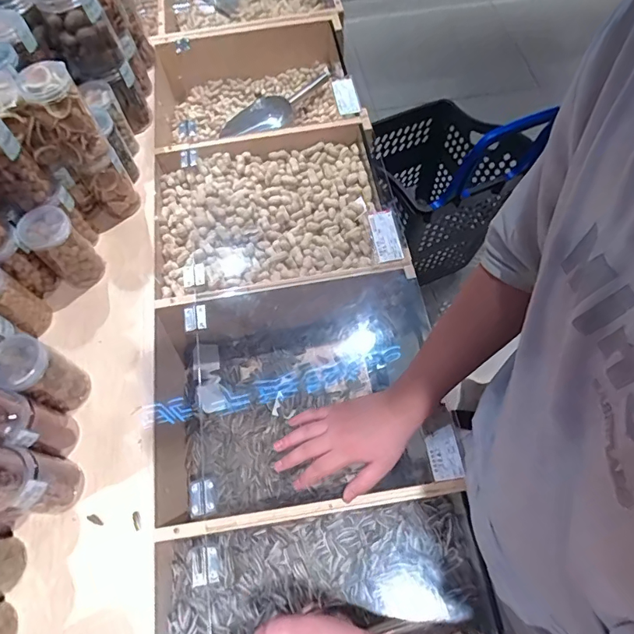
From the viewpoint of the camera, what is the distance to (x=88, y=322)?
71.5cm

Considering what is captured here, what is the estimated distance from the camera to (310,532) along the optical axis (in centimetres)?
59.1

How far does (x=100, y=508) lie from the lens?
57.7 centimetres

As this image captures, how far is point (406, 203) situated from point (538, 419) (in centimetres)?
94.2

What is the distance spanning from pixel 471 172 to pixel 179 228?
2.171ft

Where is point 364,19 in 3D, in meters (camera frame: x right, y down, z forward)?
(0.251, -1.581, 2.424)

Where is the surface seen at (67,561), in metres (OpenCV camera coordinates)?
(-0.302, 0.296, 0.552)

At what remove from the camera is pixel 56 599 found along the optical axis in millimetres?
536

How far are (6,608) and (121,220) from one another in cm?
57.5

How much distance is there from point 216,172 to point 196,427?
0.465 metres

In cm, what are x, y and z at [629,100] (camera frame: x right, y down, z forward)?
(18.2, -12.6, 26.5)

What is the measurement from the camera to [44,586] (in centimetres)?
54.2

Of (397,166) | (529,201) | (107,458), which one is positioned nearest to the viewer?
(529,201)

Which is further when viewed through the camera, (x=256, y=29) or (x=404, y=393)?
(x=256, y=29)

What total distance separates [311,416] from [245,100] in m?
0.845

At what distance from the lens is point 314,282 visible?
2.350 feet

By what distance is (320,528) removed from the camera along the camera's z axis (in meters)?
0.593

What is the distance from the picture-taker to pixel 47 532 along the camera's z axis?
56.4 cm

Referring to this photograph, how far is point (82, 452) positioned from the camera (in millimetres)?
607

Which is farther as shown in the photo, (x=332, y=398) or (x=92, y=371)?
(x=332, y=398)

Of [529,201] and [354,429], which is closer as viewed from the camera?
[529,201]

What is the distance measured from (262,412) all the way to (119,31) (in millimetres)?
714

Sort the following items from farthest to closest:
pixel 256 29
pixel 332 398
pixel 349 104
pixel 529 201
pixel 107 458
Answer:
pixel 256 29, pixel 349 104, pixel 332 398, pixel 107 458, pixel 529 201
